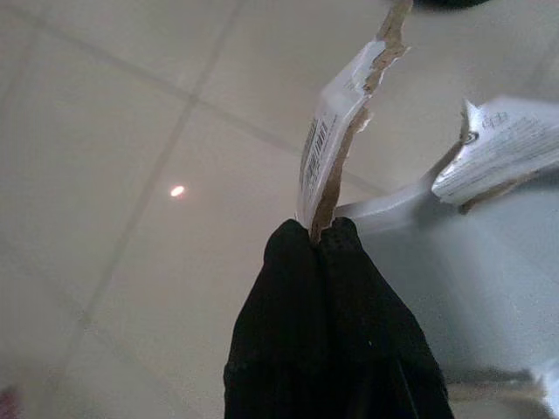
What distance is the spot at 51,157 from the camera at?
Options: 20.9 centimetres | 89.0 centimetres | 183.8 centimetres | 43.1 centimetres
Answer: 89.0 centimetres
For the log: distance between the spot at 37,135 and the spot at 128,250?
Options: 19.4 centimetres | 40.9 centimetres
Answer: 40.9 centimetres
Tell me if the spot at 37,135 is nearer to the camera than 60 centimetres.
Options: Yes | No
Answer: No
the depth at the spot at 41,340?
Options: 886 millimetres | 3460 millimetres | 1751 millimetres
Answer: 886 millimetres
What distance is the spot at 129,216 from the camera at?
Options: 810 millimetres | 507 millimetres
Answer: 810 millimetres
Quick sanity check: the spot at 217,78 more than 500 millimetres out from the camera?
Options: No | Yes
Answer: Yes
